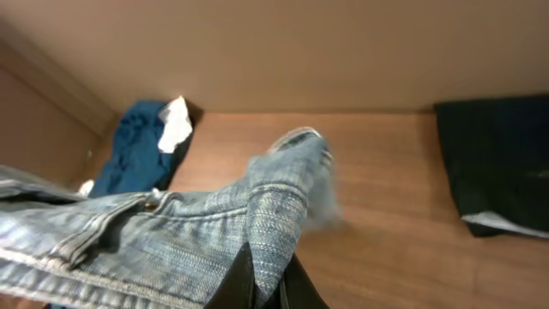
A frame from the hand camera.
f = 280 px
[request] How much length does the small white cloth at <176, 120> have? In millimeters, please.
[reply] ~151 millimeters.
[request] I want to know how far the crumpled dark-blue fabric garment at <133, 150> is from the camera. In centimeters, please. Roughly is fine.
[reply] ~83 centimeters.
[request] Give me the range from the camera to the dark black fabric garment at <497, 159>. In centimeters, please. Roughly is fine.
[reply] ~44 centimeters.
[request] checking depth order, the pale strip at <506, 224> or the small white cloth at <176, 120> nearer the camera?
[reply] The pale strip.
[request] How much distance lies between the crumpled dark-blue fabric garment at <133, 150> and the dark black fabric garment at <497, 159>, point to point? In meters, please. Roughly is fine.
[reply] ~0.87 meters.
